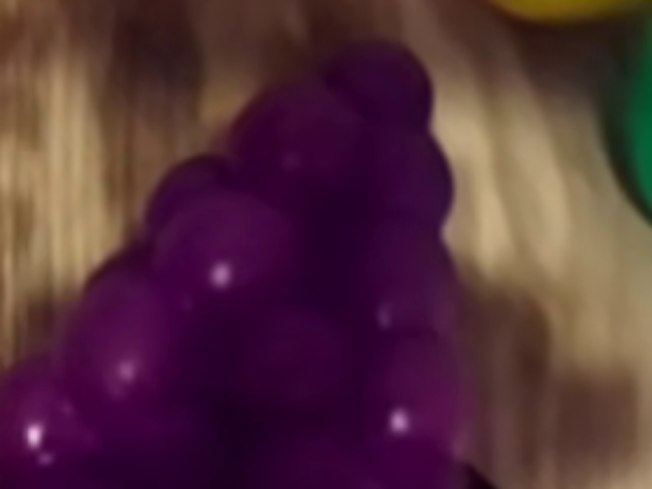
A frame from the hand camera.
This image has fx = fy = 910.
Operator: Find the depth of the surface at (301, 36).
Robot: 18.6 cm
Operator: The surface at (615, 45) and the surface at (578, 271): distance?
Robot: 5.1 cm
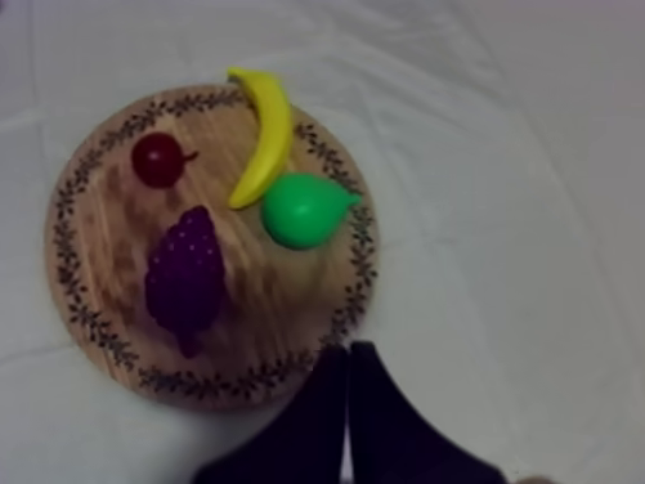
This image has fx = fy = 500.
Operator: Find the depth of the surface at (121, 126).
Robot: 43.3 cm
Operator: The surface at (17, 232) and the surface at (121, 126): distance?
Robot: 13.7 cm
